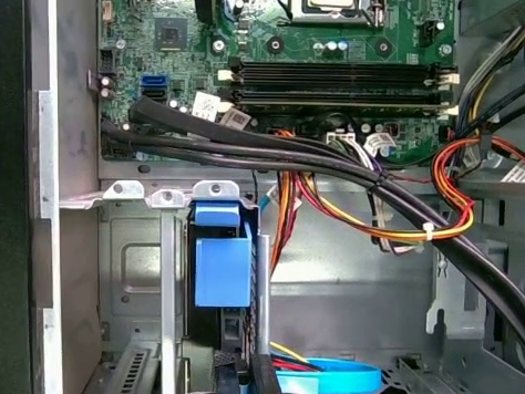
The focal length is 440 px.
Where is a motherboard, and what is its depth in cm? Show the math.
Position in the image: (314, 32)
Opposite edges: (101, 41), (454, 45)
Size in the image = sqrt((454 - 101)^2 + (45 - 41)^2) = 353 px
Actual size: about 24.4 cm
Distance from the camera = focal length * actual size / size in the image = 440 * 24.4 / 353 = 30.4 cm
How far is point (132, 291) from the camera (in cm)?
31.9
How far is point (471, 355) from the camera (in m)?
0.284
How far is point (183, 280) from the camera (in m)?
0.172
